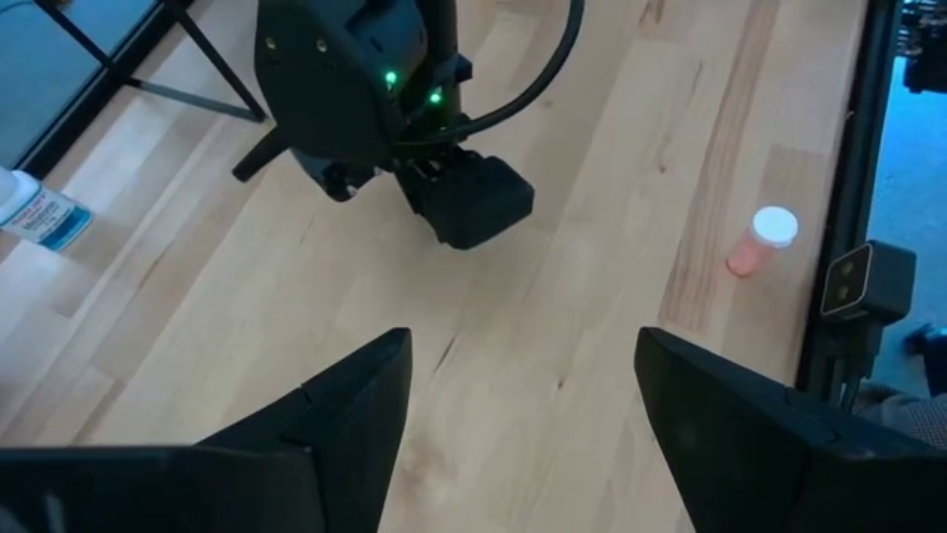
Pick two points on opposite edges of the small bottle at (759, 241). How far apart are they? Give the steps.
True size ≈ 2.3 cm
Edges: (744, 231), (776, 252)
Size in the image = √((776 − 744)² + (252 − 231)²) = 38 px
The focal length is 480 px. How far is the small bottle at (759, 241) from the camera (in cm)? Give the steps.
Depth = focal length × true size ÷ size in the image = 480 × 2.3 ÷ 38 = 29.1 cm
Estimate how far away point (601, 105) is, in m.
0.438
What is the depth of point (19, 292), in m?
0.446
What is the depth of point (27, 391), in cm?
40.3
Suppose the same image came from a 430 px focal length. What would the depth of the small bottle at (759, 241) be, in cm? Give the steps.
Depth = focal length × true size ÷ size in the image = 430 × 2.3 ÷ 38 = 26.0 cm
